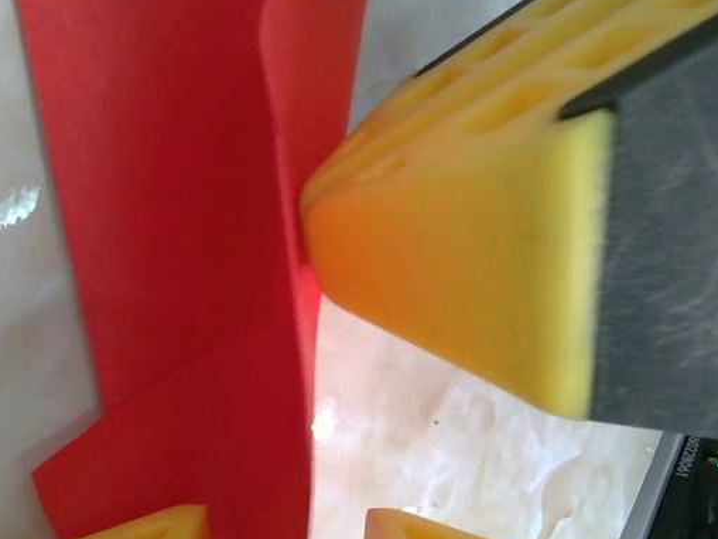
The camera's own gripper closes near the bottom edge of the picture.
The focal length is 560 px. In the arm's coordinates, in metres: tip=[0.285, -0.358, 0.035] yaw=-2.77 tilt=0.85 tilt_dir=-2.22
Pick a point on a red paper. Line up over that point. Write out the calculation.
Red paper: at (194, 102)
Spot straight below the gripper: (256, 519)
Error right in the image ≈ -0.011 m
Error up in the image ≈ 0.072 m
Image right, in the arm's axes = (cos(yaw), sin(yaw)) = (cos(-2.77), sin(-2.77)) = (-0.932, -0.363)
Image up, in the arm's axes = (-sin(yaw), cos(yaw)) = (0.363, -0.932)
Move = error right * image right + error up * image up = -0.011 * (-0.932, -0.363) + 0.072 * (0.363, -0.932) = (0.036, -0.063) m
Goal = tip + move = (0.285, -0.358) + (0.036, -0.063) = (0.321, -0.421) m
Length of the move = sqrt(0.036^2 + (-0.063)^2) = 0.073 m
Lined up before the move (within 0.02 m)? 0.073 >= 0.02, so no
